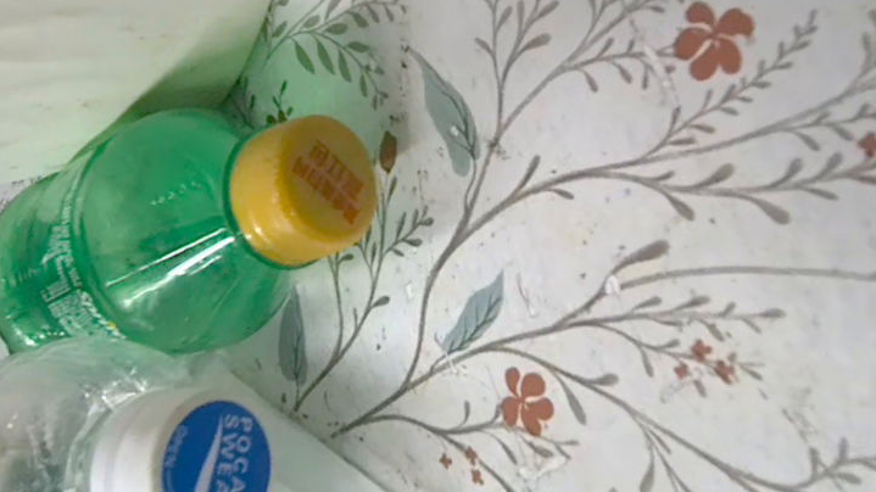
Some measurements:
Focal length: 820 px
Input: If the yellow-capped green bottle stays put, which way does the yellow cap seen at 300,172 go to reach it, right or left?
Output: Left
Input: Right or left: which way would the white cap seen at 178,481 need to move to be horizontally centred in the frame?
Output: Right
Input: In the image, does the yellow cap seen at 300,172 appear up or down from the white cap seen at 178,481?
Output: Up
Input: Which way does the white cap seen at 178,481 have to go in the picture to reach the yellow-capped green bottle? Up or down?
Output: Up
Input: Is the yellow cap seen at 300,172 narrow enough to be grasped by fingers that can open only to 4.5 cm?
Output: Yes
